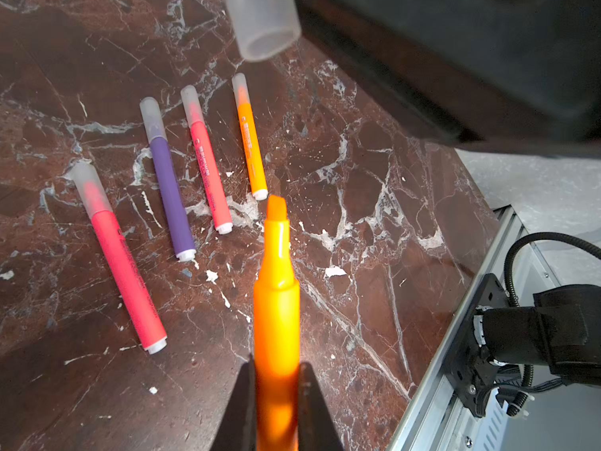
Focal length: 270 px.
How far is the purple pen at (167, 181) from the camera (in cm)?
22.1
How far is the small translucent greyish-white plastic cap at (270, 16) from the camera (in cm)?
6.2
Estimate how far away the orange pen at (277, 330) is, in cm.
8.4
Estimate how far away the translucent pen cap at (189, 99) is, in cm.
24.8
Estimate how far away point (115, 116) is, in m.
0.227
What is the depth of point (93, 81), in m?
0.226
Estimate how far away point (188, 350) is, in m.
0.201
